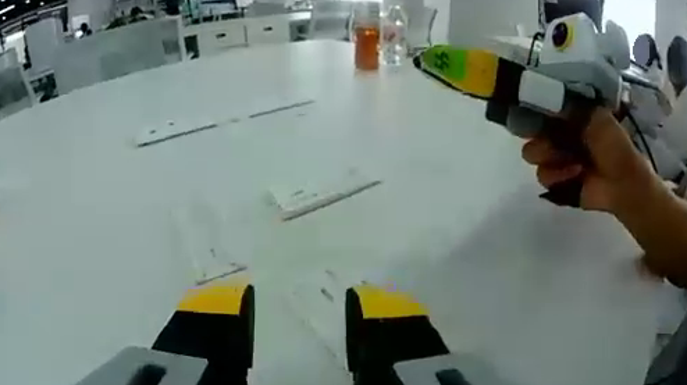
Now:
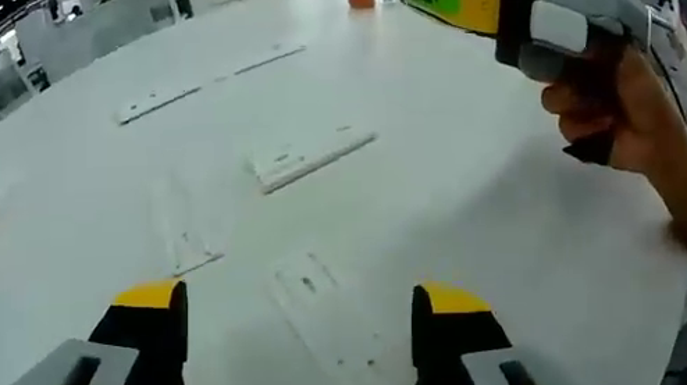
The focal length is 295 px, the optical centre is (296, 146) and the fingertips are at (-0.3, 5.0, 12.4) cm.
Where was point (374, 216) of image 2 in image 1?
[380, 244]
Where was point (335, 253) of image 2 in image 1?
[348, 274]
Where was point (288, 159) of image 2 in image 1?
[304, 194]
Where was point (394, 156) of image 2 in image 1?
[397, 198]
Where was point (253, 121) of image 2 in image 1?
[270, 160]
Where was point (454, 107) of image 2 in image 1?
[449, 162]
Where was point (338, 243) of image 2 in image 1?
[349, 267]
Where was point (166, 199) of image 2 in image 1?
[187, 219]
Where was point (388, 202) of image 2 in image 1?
[392, 234]
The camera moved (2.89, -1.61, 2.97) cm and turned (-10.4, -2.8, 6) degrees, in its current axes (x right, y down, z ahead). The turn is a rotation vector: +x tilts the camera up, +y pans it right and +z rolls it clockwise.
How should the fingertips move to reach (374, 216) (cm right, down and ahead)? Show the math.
Match in image 1: (380, 244)
Lens distortion: too large to triangulate
Depth ~ 18.2 cm
Right of the camera ~ 5.0 cm
Down from the camera ~ 4.5 cm
From the fingertips = (right, down, depth) - fingertips = (5.0, 4.5, 18.2) - (-0.3, 5.0, 12.4) = (5.3, -0.5, 5.8) cm
Would closing now pinch that exact spot? no
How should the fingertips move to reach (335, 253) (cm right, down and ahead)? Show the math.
Match in image 1: (348, 274)
Lens distortion: too large to triangulate
Depth ~ 16.6 cm
Right of the camera ~ 2.3 cm
Down from the camera ~ 6.3 cm
From the fingertips = (right, down, depth) - fingertips = (2.3, 6.3, 16.6) - (-0.3, 5.0, 12.4) = (2.6, 1.3, 4.2) cm
Would closing now pinch that exact spot? no
